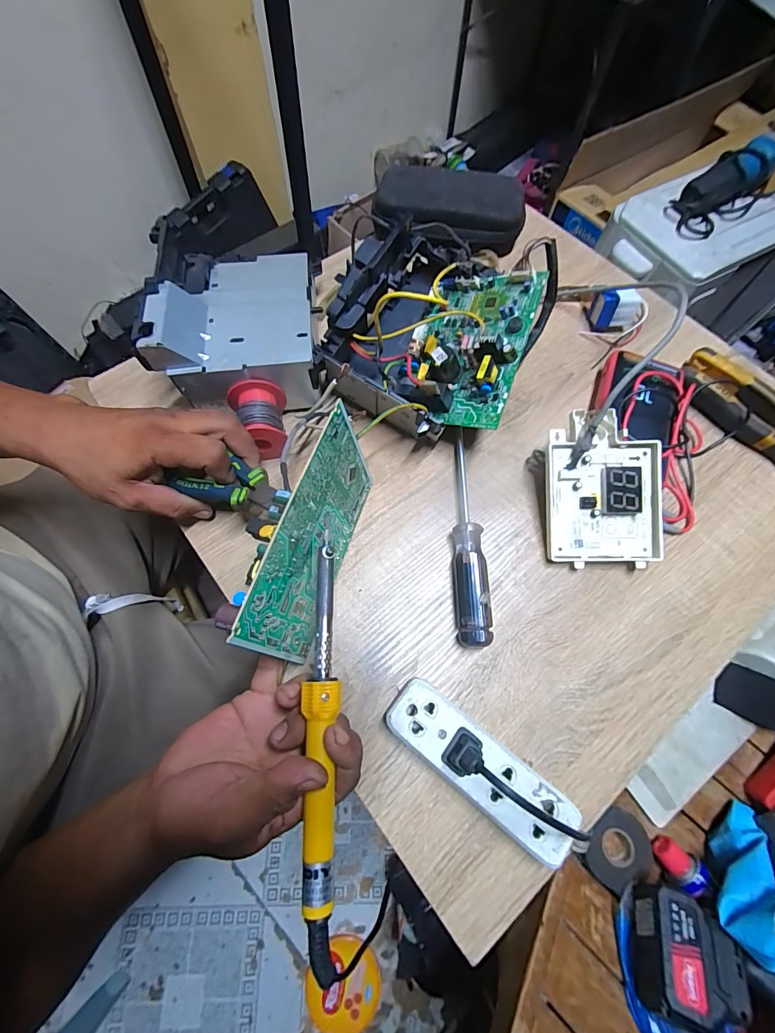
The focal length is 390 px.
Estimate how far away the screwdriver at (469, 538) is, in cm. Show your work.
Opposite edges: (455, 432), (476, 648)
Real size across the view ≈ 19.6 cm
Size in the image = √((476 - 455)² + (648 - 432)²) = 217 px
Depth = focal length × real size / size in the image = 390 × 19.6 / 217 = 35.2 cm
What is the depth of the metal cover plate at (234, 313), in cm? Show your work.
Opposite edges: (136, 337), (311, 319)
Real size across the view ≈ 17.0 cm
Size in the image = √((311 - 136)² + (337 - 319)²) = 176 px
Depth = focal length × real size / size in the image = 390 × 17.0 / 176 = 37.7 cm
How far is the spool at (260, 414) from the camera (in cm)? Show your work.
Opposite edges: (235, 383), (280, 456)
Real size across the view ≈ 8.1 cm
Size in the image = √((280 - 235)² + (456 - 383)²) = 86 px
Depth = focal length × real size / size in the image = 390 × 8.1 / 86 = 36.7 cm
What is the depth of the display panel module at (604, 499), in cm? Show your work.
Opposite edges: (609, 410), (608, 563)
Real size across the view ≈ 13.3 cm
Size in the image = √((609 - 608)² + (563 - 410)²) = 153 px
Depth = focal length × real size / size in the image = 390 × 13.3 / 153 = 33.9 cm
